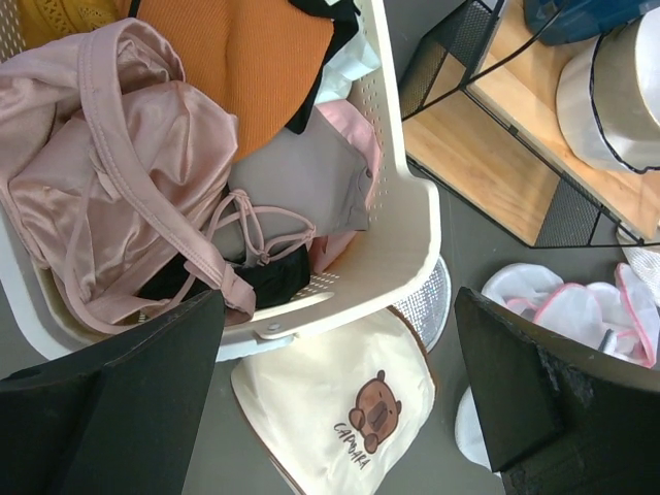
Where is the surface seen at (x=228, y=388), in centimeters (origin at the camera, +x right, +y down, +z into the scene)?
(-11.4, 15.0, 42.9)

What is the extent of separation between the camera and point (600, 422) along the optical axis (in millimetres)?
66

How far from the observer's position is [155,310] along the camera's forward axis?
0.25m

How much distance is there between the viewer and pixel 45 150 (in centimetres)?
20.6

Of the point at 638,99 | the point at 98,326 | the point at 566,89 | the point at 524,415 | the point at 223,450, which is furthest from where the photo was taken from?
the point at 223,450

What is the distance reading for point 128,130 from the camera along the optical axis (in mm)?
203

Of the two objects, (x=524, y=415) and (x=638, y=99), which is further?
(x=638, y=99)

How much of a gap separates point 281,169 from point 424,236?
0.12 metres

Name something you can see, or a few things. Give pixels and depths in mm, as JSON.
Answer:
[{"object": "bra", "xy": [113, 196], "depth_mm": 198}]

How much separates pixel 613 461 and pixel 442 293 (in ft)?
1.54

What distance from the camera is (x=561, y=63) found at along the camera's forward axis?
1.257 feet

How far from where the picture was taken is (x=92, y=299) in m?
0.23

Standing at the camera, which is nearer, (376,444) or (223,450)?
(376,444)

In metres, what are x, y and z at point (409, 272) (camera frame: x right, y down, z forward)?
(0.054, 0.018, 0.294)

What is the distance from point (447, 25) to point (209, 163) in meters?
0.36

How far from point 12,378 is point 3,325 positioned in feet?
1.23

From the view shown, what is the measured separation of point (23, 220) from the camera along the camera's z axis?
8.12 inches

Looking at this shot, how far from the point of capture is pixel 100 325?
0.708 ft
